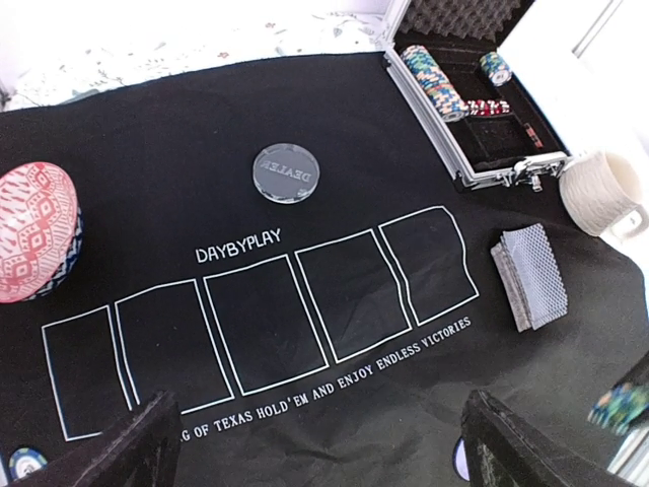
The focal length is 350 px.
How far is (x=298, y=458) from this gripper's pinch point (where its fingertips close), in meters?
0.164

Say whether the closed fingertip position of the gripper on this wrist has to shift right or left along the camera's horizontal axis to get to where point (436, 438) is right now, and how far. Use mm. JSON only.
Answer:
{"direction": "right", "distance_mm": 92}

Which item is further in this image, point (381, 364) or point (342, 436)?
point (381, 364)

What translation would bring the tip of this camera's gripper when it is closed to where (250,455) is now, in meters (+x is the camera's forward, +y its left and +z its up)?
(0.118, 0.051, -0.103)

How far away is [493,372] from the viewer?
266 millimetres

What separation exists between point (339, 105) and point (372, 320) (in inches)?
8.96

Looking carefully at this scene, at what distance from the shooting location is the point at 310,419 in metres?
0.229

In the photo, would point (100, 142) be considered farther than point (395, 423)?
Yes

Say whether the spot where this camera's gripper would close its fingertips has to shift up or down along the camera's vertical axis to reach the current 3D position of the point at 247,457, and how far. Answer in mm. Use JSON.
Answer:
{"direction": "down", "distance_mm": 104}

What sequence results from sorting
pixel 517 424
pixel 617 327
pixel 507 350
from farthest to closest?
pixel 617 327 → pixel 507 350 → pixel 517 424

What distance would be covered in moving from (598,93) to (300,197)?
73.5cm

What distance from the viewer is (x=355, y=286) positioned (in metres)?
0.276

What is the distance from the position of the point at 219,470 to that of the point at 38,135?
36.0cm

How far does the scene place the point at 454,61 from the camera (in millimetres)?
405

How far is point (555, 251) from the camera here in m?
0.324

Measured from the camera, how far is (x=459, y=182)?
33.0 cm

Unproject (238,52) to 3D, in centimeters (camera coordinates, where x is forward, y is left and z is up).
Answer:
(37.2, 10.1, 22.8)

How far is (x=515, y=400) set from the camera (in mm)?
259

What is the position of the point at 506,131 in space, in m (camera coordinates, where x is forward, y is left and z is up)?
(0.390, -0.240, 0.140)

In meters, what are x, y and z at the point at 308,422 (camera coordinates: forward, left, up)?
(0.228, 0.009, -0.134)

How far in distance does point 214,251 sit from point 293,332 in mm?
89

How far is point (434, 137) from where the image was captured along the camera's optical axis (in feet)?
1.148

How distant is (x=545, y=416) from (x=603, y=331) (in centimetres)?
14.0

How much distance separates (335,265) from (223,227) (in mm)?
96

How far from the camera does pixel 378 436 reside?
23.1 centimetres

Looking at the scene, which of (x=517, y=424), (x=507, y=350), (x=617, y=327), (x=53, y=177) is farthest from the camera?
(x=617, y=327)
